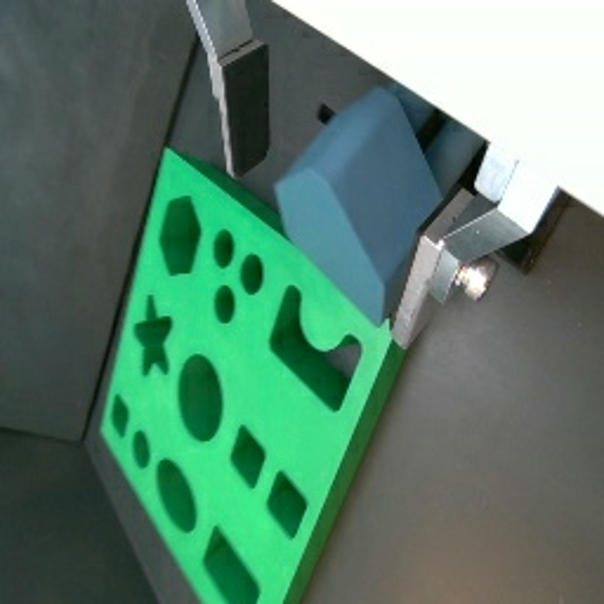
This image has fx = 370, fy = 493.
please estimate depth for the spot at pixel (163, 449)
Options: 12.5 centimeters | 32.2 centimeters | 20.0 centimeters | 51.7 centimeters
32.2 centimeters
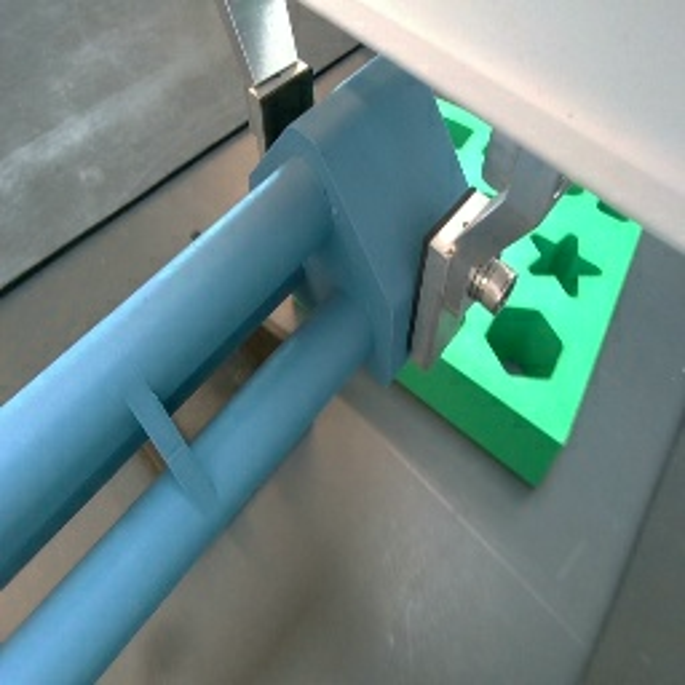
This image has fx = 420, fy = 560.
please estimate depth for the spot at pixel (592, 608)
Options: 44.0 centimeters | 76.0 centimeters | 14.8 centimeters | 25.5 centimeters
25.5 centimeters
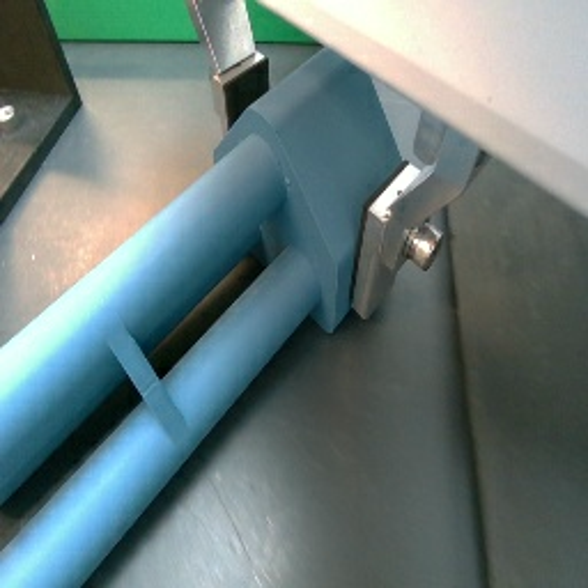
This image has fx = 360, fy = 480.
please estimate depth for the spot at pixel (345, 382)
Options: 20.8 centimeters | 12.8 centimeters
12.8 centimeters
